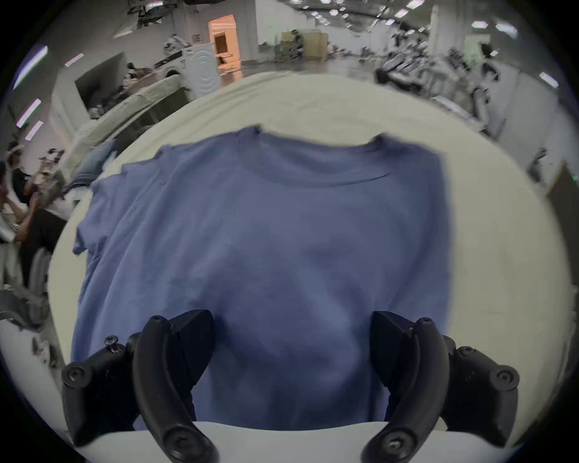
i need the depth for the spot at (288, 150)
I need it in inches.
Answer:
8.2 inches.
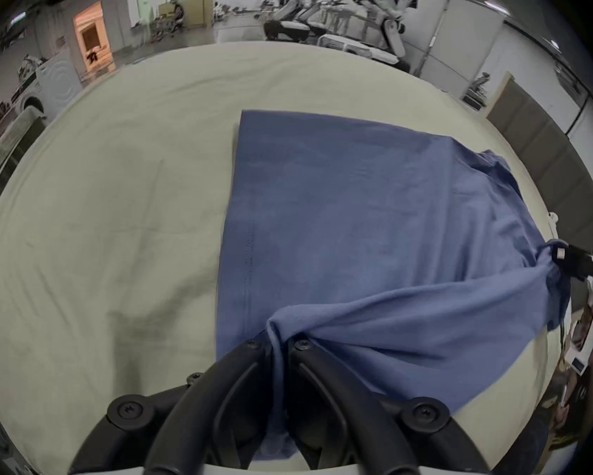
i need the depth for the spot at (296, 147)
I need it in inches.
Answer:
8.0 inches.
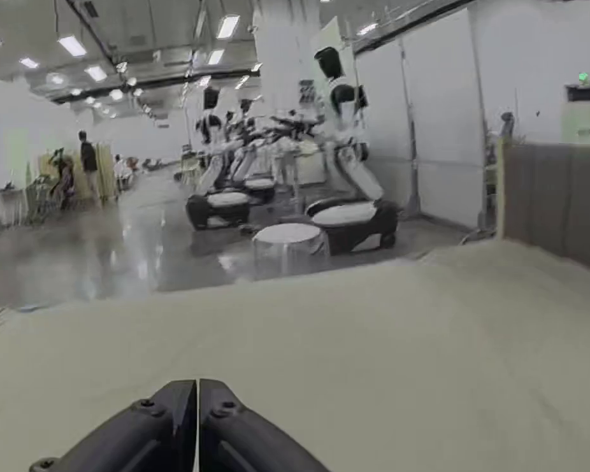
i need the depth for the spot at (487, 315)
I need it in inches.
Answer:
30.4 inches.
